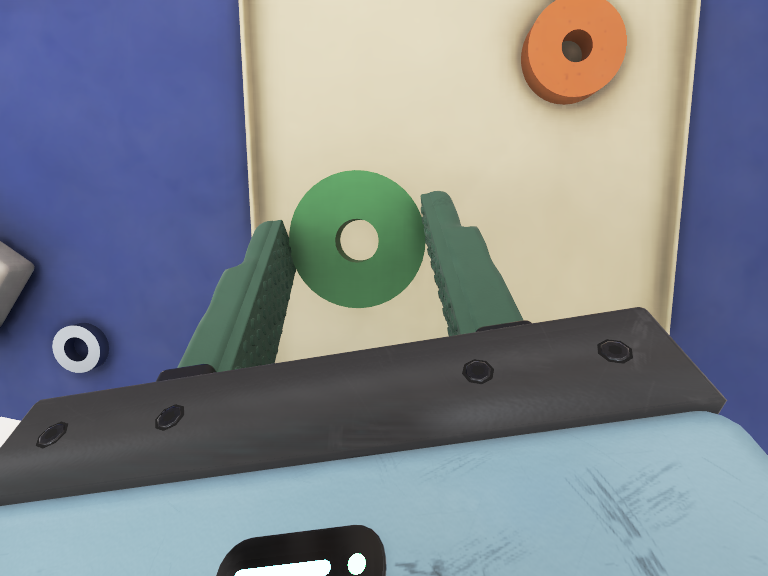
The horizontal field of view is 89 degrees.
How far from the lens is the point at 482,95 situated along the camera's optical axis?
0.23 metres

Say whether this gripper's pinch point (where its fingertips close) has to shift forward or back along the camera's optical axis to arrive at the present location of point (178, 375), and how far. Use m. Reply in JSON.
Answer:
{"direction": "back", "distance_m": 0.067}

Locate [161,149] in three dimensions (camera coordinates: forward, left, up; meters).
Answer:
(0.242, 0.139, 0.086)

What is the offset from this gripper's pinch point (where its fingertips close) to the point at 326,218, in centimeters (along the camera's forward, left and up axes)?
(-0.4, 1.1, 0.3)

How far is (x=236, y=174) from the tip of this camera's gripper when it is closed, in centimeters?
13.1

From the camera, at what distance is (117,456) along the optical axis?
0.06m

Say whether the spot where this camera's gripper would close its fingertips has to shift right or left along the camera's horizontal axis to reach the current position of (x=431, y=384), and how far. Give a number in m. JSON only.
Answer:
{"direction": "right", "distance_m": 0.018}

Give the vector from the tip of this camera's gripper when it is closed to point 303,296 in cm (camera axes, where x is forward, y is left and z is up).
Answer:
(9.6, 4.0, -2.8)

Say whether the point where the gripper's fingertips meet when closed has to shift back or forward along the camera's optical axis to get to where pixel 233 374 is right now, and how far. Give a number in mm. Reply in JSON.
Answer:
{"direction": "back", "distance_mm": 82}

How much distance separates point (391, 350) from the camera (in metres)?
0.07

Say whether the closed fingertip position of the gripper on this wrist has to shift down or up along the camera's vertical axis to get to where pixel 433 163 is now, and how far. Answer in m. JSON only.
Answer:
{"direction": "up", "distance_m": 0.052}

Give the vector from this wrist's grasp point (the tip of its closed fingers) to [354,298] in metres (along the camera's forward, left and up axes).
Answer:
(0.000, 0.001, -0.027)

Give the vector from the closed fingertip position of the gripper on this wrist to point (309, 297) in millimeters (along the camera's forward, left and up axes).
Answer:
(96, 37, -29)

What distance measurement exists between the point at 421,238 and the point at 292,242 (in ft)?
0.16

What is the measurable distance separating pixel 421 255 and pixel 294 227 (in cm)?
4.9

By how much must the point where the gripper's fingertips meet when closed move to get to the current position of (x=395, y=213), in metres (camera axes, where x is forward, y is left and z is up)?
(-0.005, -0.015, 0.005)

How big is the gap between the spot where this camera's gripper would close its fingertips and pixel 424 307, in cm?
10.7

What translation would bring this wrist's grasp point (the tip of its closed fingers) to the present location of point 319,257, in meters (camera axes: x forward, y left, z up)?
(-0.002, 0.014, -0.011)

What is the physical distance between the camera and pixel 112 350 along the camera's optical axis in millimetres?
261

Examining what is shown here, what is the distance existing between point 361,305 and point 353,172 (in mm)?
50
